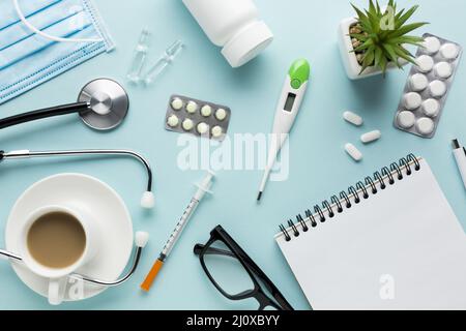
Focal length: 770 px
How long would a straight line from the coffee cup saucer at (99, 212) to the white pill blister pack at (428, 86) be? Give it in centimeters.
32.2
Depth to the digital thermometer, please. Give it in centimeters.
70.1
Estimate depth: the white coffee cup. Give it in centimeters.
64.1
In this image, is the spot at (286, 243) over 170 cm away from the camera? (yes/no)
No
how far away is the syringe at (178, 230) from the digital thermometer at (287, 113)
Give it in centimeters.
14.6
